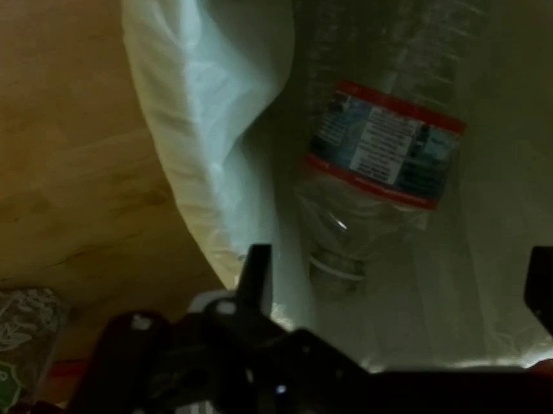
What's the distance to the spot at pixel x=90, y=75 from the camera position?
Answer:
Around 13.0 in.
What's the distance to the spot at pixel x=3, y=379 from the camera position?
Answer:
Around 14.7 in.
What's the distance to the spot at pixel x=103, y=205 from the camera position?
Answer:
Around 15.8 in.
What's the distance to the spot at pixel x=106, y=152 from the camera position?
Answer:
Around 14.5 in.
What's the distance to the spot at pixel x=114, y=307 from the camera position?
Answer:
Around 19.0 in.
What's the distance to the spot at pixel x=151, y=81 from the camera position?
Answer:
Around 5.0 in.
